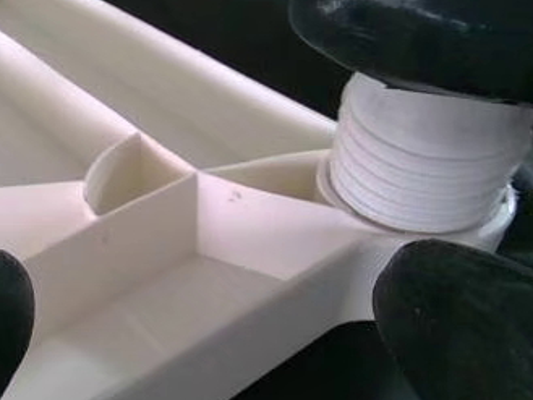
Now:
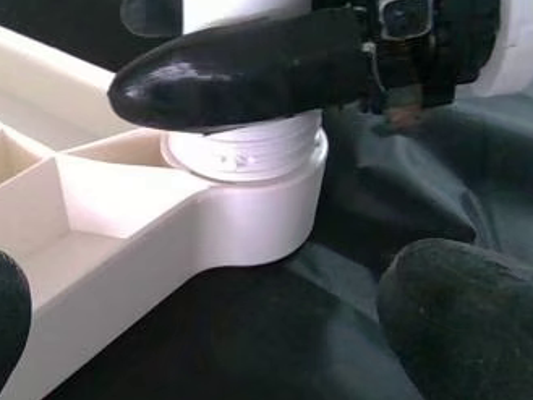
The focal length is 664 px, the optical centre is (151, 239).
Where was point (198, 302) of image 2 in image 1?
[330, 353]
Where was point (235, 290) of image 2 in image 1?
[373, 346]
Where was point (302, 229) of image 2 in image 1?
hidden
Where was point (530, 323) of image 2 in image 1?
on the gripper
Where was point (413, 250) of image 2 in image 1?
on the gripper
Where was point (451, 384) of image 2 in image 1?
on the gripper
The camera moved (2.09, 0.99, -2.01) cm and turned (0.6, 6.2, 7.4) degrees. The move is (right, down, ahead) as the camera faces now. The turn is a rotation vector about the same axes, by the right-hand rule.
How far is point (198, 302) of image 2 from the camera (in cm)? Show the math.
Match in image 1: (330, 353)
Lens distortion: small
Without the rotation = (330, 353) rotated by (-0.6, -6.2, -7.4) degrees = (268, 338)
Disparity in x = 268 − 198 = 70 px
Pixels from centre = 268 − 151 = 117 px
Depth = (focal length × move right − pixels from centre × move ahead) / disparity = (664 × 2.09 − 117 × (-2.01)) / 70 = (1387.76 − (-235.17)) / 70 = 1622.93 / 70 = 23.2 cm
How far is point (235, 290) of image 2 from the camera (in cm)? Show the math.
Match in image 1: (373, 346)
Lens distortion: small
Without the rotation = (373, 346) rotated by (-0.6, -6.2, -7.4) degrees = (308, 326)
Disparity in x = 308 − 235 = 73 px
Pixels from centre = 308 − 151 = 157 px
Depth = (focal length × move right − pixels from centre × move ahead) / disparity = (664 × 2.09 − 157 × (-2.01)) / 73 = (1387.76 − (-315.57)) / 73 = 1703.33 / 73 = 23.3 cm
